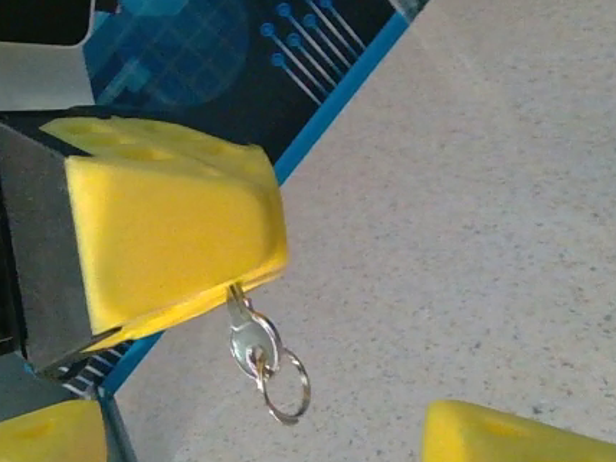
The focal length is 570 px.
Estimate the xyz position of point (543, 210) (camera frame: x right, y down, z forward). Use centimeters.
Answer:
(18.1, -1.6, 45.3)

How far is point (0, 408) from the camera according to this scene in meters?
0.710

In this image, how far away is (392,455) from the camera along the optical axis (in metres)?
0.409

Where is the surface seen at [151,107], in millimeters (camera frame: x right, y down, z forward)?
(-207, -164, 726)

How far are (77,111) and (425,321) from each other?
0.368 meters

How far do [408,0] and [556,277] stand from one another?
58.4cm

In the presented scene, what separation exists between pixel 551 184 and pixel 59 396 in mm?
665

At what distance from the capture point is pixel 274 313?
59.7cm

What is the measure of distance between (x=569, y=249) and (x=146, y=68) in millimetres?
540

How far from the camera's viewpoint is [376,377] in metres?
0.460

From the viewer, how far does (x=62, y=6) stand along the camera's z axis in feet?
0.488

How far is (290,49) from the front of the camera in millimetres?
802

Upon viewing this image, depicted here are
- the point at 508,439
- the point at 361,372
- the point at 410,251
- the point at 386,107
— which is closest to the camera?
the point at 508,439

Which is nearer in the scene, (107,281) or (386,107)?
(107,281)

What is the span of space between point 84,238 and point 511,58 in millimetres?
581

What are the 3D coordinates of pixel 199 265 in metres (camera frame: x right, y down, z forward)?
(-0.020, 0.006, 0.104)

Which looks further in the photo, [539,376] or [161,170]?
[539,376]

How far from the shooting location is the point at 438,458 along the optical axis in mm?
90

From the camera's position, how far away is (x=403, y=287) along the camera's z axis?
501 millimetres

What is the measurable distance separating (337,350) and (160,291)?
41.6 centimetres

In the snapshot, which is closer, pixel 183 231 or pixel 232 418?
pixel 183 231

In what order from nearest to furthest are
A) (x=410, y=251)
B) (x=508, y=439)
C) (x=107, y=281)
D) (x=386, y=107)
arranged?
(x=508, y=439), (x=107, y=281), (x=410, y=251), (x=386, y=107)

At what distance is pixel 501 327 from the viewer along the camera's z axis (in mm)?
415
